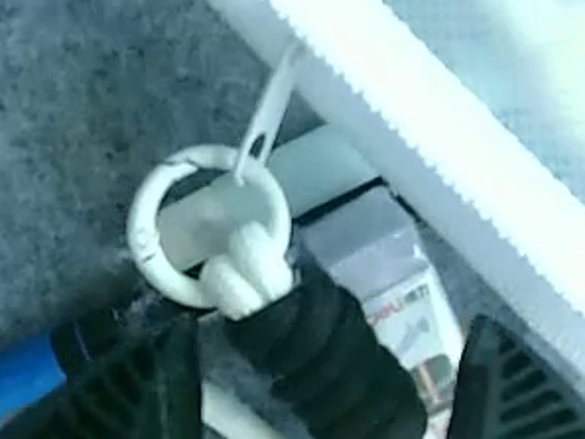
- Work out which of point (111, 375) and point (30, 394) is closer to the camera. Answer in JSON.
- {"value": "point (111, 375)"}
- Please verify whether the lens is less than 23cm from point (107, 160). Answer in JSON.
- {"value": true}
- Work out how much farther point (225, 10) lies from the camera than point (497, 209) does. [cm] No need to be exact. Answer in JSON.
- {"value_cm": 3}
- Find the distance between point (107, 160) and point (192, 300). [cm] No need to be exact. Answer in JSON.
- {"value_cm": 3}
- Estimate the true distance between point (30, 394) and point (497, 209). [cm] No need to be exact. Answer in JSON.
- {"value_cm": 8}
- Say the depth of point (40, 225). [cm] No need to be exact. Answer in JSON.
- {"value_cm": 15}
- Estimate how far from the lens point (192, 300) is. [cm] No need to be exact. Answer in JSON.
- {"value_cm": 14}
